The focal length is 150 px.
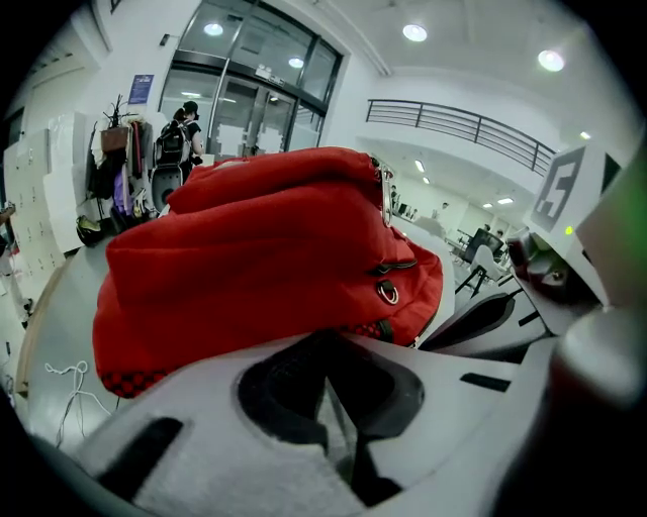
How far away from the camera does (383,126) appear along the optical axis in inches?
127.65

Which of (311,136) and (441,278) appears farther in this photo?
(311,136)

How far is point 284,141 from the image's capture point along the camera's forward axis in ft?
9.386

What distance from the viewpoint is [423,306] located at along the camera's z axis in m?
0.165

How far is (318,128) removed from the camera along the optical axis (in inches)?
128.05

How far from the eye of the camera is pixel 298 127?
113.91 inches

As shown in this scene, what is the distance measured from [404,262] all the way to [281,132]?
3821 mm

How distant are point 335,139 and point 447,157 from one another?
9.283 ft

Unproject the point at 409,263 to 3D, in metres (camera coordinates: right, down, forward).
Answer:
(0.138, 0.008, 0.224)

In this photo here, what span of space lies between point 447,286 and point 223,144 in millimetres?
3442

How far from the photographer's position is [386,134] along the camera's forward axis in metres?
3.262

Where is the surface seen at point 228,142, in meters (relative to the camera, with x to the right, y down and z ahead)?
(-1.710, -2.099, 2.113)

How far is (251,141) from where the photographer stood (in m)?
2.387

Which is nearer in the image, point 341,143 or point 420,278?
point 420,278

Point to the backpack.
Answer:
[253,252]

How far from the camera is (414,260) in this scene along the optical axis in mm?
237

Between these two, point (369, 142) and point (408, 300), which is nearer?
point (408, 300)

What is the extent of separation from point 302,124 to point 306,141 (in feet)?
1.429
